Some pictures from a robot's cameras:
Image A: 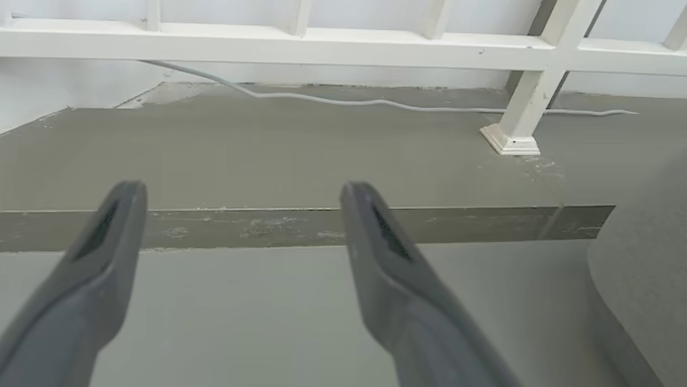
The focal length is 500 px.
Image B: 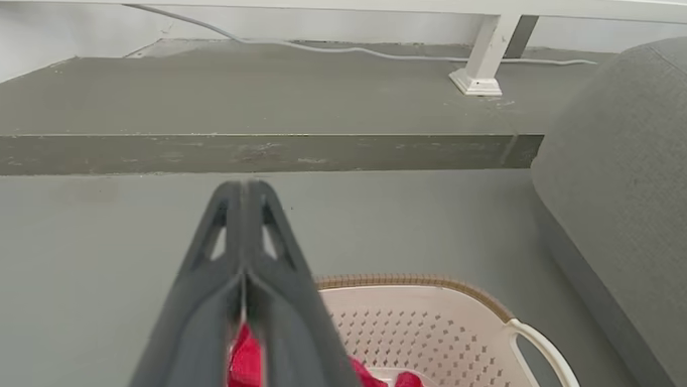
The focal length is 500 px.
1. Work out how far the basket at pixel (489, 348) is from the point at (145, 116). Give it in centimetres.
56.0 cm
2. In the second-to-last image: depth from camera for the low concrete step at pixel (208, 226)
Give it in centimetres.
65.2 cm
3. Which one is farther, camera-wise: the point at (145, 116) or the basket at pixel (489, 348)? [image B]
the point at (145, 116)
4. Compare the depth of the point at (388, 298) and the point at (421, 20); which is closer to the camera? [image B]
the point at (388, 298)
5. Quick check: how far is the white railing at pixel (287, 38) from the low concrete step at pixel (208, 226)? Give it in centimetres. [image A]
27.5 cm
